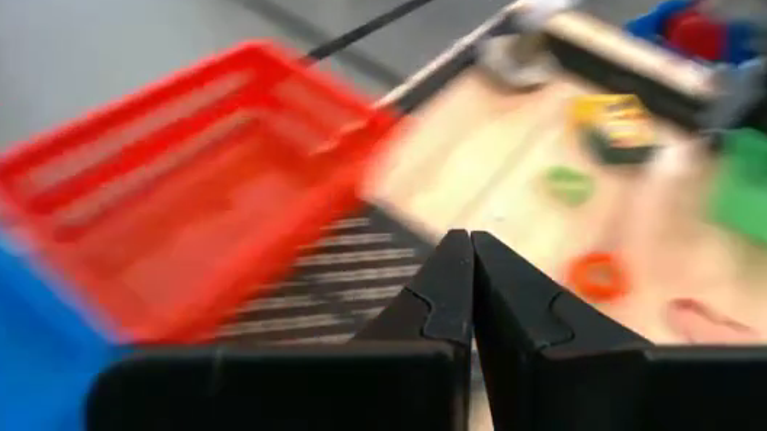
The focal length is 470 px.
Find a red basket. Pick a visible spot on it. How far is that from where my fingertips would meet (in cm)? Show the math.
Where the fingertips would meet: pixel (471, 256), depth ≈ 11.0 cm
Red basket: pixel (167, 199), depth ≈ 25.5 cm
Forward = object depth − fingertip depth = 25.5 − 11.0 = 14.5 cm
Right of the fingertips ≈ -15.2 cm
Down from the fingertips ≈ -0.5 cm
Total distance = √(forward² + right² + down²) = √(14.5² + (-15.2)² + (-0.5)²) = 21.0 cm
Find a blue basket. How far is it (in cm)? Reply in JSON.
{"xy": [35, 353], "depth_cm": 19.3}
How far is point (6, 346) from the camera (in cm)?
19.5
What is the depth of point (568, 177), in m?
0.52
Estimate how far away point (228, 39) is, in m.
2.01
